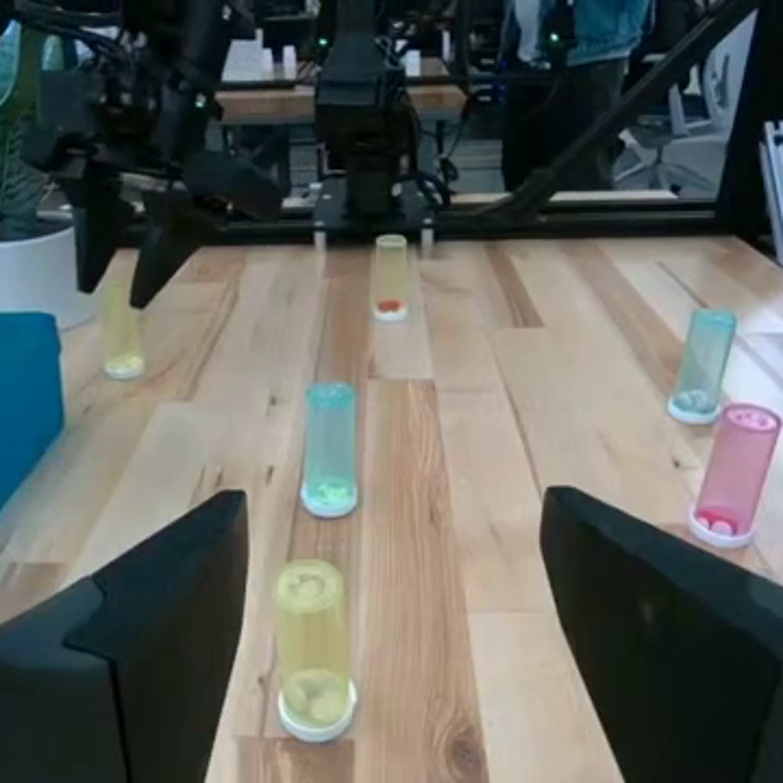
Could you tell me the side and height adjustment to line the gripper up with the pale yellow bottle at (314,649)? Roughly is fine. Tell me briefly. It needs 2 centimetres to the left and 10 centimetres down.
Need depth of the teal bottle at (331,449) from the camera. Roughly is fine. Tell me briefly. 34 centimetres.
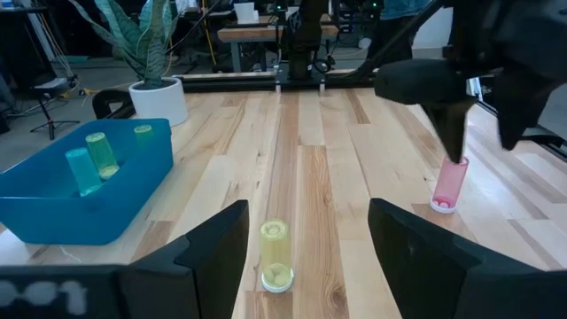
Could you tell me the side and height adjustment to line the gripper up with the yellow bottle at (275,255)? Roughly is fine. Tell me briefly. It needs 2 centimetres to the left and 9 centimetres down.
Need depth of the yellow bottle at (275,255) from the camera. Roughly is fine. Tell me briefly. 22 centimetres.
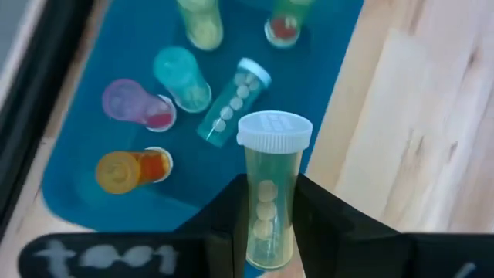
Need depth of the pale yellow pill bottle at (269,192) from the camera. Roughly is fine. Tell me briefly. 9 centimetres.
